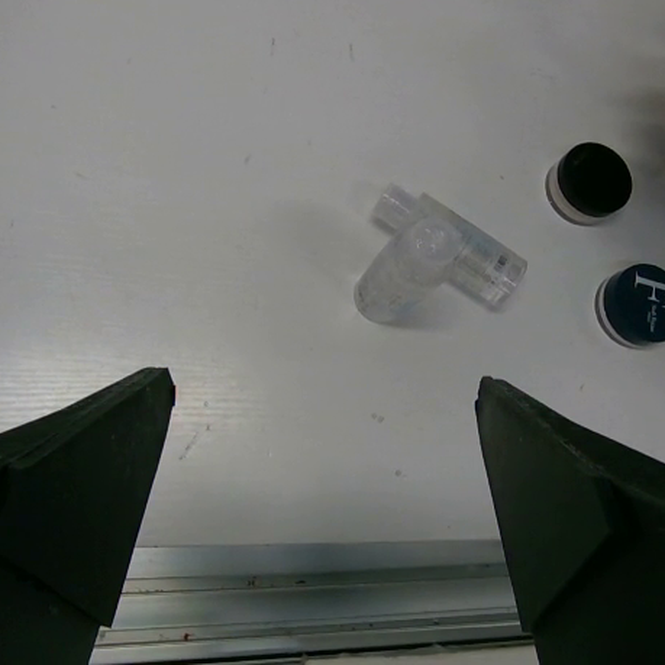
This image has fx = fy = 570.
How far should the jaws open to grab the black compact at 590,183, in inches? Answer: 2.7
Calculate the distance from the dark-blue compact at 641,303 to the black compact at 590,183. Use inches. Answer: 4.0
